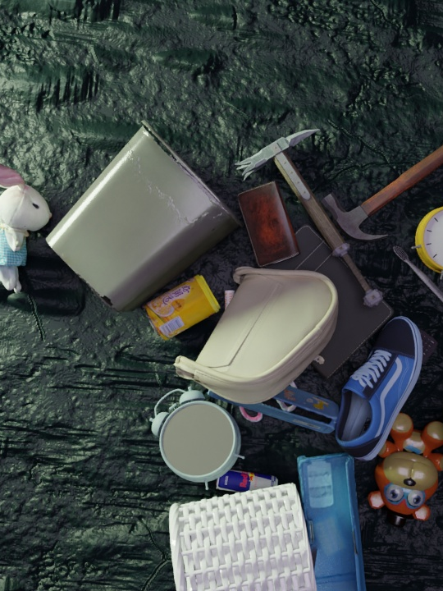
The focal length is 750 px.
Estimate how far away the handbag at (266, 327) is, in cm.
114.9
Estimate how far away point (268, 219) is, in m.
1.182
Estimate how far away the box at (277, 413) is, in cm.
117.7
